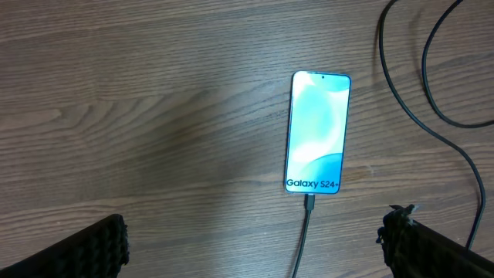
Query: I need the width of the phone.
Result: About 7.3 cm
Query: Could you tell me how long the phone is in the real world?
Result: About 15.8 cm
